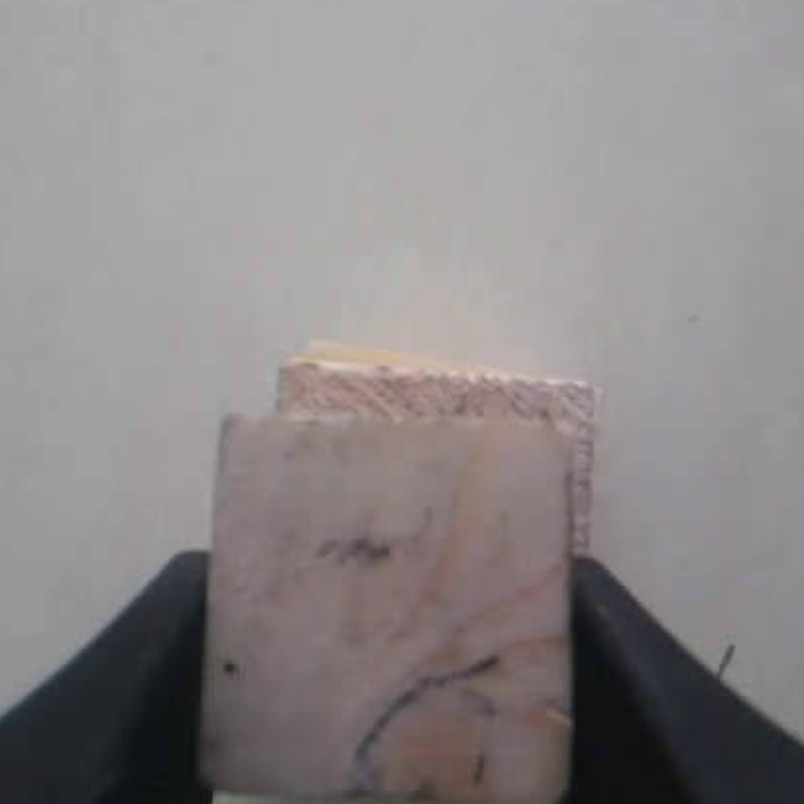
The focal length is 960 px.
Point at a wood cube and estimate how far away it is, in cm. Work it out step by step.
Pixel: (392, 653)
Endpoints: (384, 794), (394, 423)
Apparent size = √((394 − 384)² + (794 − 423)²) = 371 px
Actual size ≈ 3.6 cm
Distance = focal length × actual size ÷ apparent size = 960 × 3.6 ÷ 371 = 9.3 cm
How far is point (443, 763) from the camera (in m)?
0.073
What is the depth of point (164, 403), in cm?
33.9
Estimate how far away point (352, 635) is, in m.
0.098
